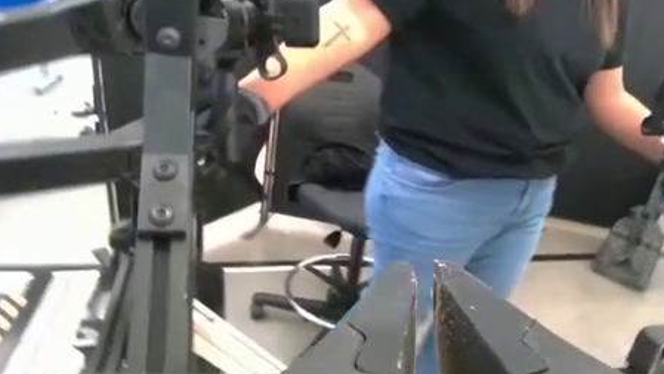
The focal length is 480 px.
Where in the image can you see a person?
[493,80]

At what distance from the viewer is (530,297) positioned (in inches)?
93.03

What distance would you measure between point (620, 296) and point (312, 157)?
1.897 m

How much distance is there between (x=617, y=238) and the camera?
2.795 m

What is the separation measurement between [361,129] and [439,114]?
1163 millimetres

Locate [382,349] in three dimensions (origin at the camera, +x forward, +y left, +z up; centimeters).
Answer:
(6.5, -0.7, -2.3)

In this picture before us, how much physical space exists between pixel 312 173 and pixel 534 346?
1.886 metres

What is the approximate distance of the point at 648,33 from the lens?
8.135ft

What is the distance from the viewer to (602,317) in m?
2.274

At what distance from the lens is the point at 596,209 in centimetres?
310.1

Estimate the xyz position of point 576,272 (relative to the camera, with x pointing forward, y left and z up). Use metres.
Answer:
(2.679, -1.442, -0.506)

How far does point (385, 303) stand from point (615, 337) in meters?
2.546

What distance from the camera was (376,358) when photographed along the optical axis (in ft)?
0.207

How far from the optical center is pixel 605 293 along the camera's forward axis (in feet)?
8.189

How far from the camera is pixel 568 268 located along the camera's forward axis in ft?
8.959
